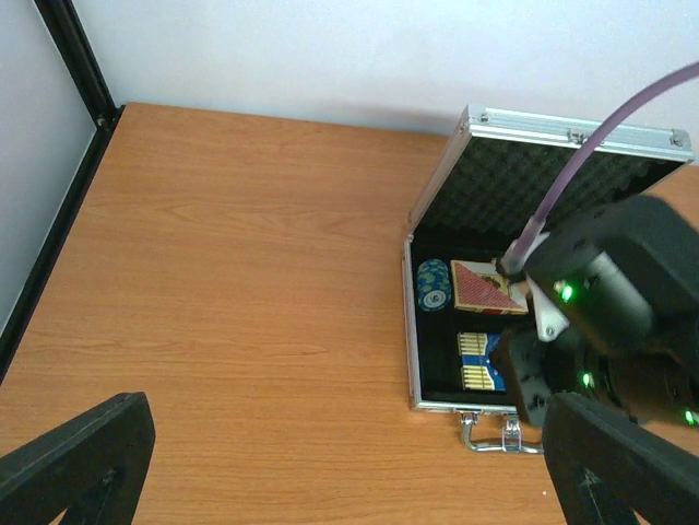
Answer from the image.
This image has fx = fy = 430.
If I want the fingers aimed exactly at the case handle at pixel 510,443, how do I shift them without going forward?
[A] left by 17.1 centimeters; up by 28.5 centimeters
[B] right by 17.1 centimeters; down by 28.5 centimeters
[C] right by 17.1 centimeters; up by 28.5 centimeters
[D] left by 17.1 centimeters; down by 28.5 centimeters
B
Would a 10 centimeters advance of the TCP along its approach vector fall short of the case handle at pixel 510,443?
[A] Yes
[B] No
A
